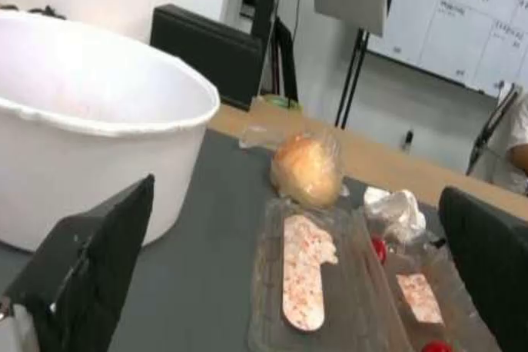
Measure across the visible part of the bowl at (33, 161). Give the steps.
True size: about 20.8 cm
Endpoints: (8, 244), (76, 22)
Size in pixels = sqrt((76 - 8)^2 + (244 - 22)^2) = 232 px
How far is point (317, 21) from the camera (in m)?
2.852
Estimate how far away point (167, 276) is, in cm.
30.1
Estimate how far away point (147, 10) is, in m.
0.778
